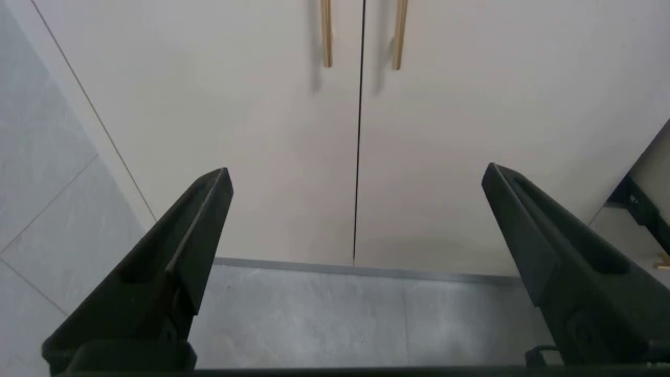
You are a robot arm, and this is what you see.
1. Say how much deeper the spot at pixel (x=448, y=297) sits than the spot at pixel (x=25, y=133). [cm] Just the number.
40.1
2. How far does the camera sit from the grey floor near (x=345, y=314)? [cm] Just the number.
81.6
3. Which of the spot at pixel (x=13, y=200) and the spot at pixel (x=228, y=291) is the camera farther from?
spot at pixel (x=228, y=291)
4. Find the depth of the spot at pixel (x=43, y=25). [cm] Just the number.
41.8
5. Give the depth of the spot at pixel (x=460, y=174) relative to the camera. [cm] Just the number.
55.2
